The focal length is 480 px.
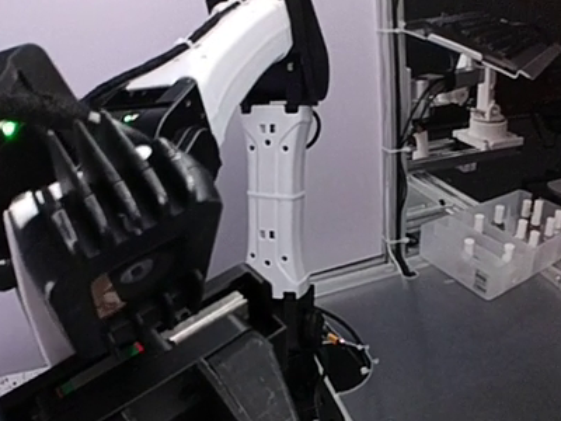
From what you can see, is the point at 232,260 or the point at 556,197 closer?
the point at 232,260

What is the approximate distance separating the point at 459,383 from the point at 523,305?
200 millimetres

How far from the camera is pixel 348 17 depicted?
64.0 centimetres

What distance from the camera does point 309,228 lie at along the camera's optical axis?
0.75 m

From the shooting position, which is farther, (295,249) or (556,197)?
(556,197)

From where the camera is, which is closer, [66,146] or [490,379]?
[66,146]

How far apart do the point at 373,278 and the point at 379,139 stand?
8.78 inches

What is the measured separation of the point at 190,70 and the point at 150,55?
33.8 centimetres

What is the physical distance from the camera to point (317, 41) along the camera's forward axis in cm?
42.6

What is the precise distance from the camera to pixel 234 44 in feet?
1.09

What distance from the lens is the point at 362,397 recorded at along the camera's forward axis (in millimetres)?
532

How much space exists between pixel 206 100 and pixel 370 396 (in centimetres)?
41.0

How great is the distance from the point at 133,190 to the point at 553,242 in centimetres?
79.8

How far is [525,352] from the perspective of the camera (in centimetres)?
55.8

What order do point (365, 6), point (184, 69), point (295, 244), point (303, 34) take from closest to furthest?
point (184, 69)
point (303, 34)
point (295, 244)
point (365, 6)

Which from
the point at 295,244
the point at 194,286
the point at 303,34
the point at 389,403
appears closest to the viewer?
the point at 194,286

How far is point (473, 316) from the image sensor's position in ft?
2.10

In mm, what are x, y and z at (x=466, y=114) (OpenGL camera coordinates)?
(533, 283, -1294)

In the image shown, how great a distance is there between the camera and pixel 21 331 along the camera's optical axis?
66.1 cm

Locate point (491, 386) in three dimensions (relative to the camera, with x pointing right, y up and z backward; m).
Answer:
(0.258, -0.210, -0.516)

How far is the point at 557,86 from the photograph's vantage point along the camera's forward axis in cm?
306.6

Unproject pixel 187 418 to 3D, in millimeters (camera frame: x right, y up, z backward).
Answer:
(-30, -66, -141)

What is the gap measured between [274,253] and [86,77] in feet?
1.12
